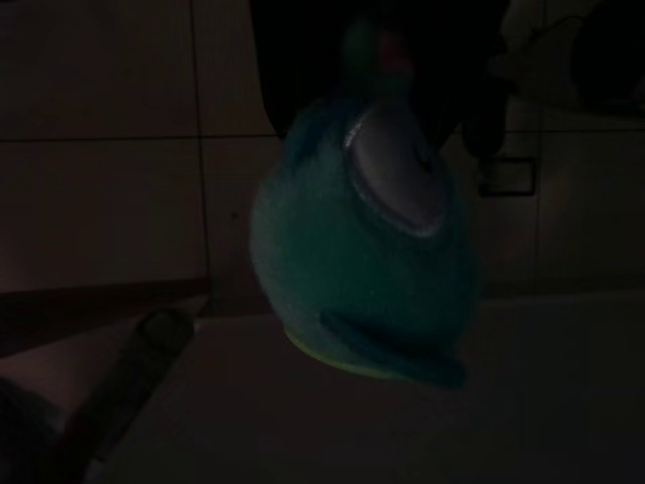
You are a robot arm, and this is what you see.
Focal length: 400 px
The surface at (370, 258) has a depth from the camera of 7 cm.
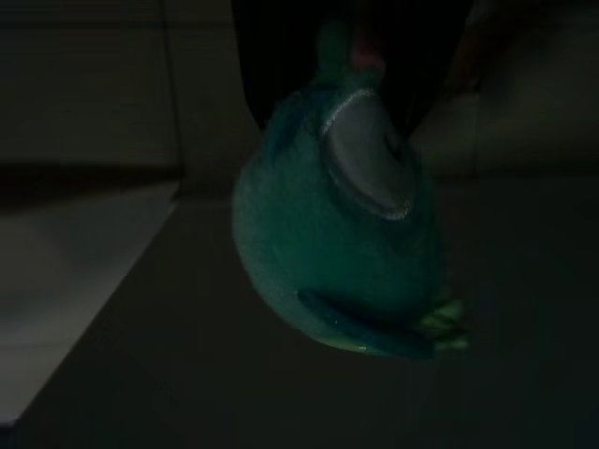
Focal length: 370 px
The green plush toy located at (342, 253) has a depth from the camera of 7 cm.
